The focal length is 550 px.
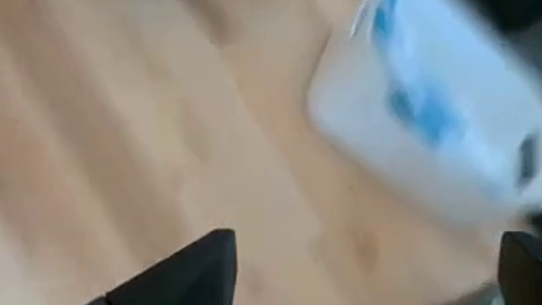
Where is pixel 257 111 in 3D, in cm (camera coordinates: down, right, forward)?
(-2.9, -0.8, 38.3)

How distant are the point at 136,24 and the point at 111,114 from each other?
72 mm

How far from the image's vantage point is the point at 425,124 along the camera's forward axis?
0.389 m

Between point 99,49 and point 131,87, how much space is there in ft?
0.096

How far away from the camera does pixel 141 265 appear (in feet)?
0.948

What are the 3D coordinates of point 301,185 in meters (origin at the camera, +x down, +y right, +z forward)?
(0.023, 0.021, 0.374)

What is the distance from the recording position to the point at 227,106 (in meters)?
0.369

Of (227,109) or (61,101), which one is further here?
(227,109)

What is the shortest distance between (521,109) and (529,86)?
22 mm

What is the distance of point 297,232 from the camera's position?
0.355 metres

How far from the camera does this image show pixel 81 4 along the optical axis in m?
0.342

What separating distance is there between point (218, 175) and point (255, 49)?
0.116 m

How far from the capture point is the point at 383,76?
14.47 inches

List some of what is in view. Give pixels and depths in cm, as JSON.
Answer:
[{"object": "white bin", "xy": [435, 108], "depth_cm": 40.8}]

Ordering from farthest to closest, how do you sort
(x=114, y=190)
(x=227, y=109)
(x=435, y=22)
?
(x=435, y=22)
(x=227, y=109)
(x=114, y=190)

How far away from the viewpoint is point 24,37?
0.311 meters

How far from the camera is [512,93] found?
47.0 centimetres

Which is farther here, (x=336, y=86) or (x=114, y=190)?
(x=336, y=86)
